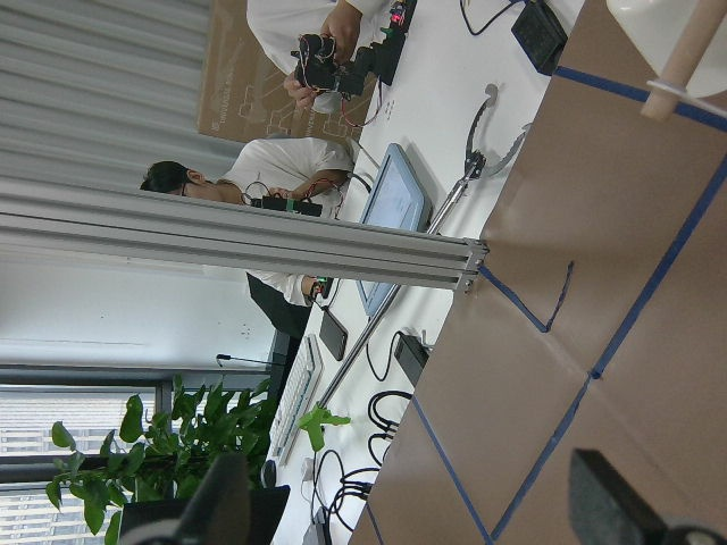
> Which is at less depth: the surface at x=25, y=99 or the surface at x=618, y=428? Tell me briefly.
The surface at x=618, y=428 is closer.
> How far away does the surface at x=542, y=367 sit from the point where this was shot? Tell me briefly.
About 553mm.
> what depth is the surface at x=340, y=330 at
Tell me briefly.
It's roughly 1243mm from the lens.
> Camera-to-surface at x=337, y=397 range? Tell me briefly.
1238mm.
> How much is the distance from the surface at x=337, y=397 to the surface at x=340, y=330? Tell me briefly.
Roughly 157mm in a straight line.
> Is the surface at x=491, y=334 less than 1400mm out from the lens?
Yes
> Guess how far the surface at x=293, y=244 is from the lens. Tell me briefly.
Roughly 558mm.
